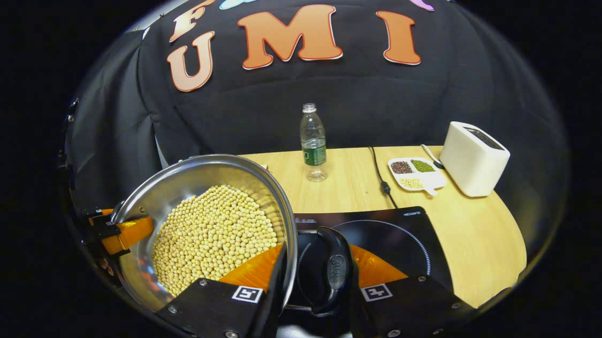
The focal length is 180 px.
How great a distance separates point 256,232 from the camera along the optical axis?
0.584ft

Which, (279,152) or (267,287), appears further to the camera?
(279,152)

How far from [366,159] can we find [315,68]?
0.393m

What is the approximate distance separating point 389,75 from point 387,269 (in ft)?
2.106

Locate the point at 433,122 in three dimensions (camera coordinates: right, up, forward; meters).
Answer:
(0.537, 0.223, 0.524)

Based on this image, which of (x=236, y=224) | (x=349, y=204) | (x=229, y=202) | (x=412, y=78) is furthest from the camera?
(x=412, y=78)

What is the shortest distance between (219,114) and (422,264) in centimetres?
81.0

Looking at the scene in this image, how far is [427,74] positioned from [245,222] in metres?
0.752

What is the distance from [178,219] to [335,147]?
60.3 cm

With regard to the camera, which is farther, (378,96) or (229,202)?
(378,96)

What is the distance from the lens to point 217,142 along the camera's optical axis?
2.367 ft

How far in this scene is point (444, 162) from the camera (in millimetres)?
380

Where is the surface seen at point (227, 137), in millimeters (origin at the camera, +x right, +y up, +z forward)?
(-325, 157, 699)

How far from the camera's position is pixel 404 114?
1.769 feet

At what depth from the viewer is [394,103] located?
0.521m

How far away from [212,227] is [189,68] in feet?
2.475

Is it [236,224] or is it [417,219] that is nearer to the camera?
[236,224]

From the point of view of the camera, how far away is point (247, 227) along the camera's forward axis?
0.607 ft

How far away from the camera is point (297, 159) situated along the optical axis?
57.5cm

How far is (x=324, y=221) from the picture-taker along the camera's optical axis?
27.4cm

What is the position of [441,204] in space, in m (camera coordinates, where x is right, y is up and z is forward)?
(0.325, -0.093, 0.291)

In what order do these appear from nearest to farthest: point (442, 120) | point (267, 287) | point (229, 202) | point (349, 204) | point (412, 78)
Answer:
point (267, 287)
point (229, 202)
point (349, 204)
point (412, 78)
point (442, 120)

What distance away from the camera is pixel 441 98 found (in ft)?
1.482
